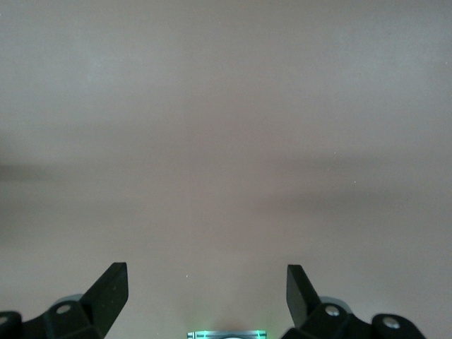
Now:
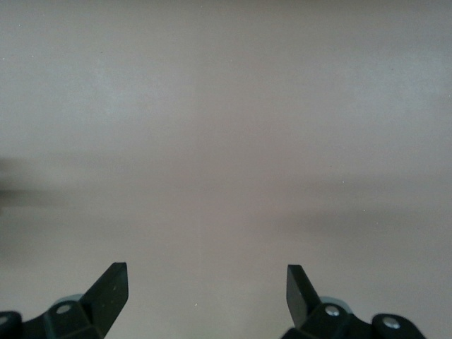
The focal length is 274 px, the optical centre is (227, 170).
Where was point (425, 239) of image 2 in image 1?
[413, 210]
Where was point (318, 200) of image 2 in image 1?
[310, 172]
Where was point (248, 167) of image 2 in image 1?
[238, 138]
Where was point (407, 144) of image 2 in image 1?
[401, 114]
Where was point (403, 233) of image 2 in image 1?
[392, 204]
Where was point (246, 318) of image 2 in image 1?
[237, 289]
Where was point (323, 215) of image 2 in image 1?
[314, 186]
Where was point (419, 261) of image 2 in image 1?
[407, 231]
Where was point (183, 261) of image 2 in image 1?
[173, 234]
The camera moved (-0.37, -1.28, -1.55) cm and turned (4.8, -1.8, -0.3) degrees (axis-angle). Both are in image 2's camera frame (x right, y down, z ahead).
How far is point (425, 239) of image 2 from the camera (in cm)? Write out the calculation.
Match in image 1: (413, 210)
Lens distortion: small
With the camera's turn undone = (413, 210) rotated by (-4.8, 1.8, 0.3) degrees = (429, 236)
Disparity in x = 429 - 425 = 4 px, too small to triangulate
Depth by eye ≈ 58.5 cm
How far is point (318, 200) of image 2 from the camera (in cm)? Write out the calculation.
Match in image 1: (310, 172)
Lens distortion: small
With the camera's turn undone = (310, 172) rotated by (-4.8, 1.8, 0.3) degrees = (320, 196)
Disparity in y = 196 - 200 = -4 px, too small to triangulate
Depth by eye ≈ 57.5 cm
